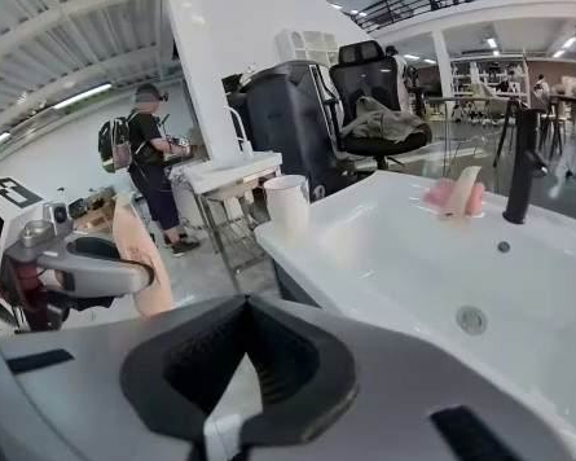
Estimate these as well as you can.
Between point (275, 39) and point (366, 223), the nearer to the camera turns out to be point (366, 223).
The depth at point (357, 45) is 1.12 meters.
The camera is separated from point (180, 206) by 1.69 meters.
Depth-wise, of point (216, 276) and point (233, 35), the nearer is point (216, 276).
The camera is separated from point (190, 207) by 1.73 meters.
Point (366, 223) lies at a distance from point (180, 206) of about 1.79 meters.
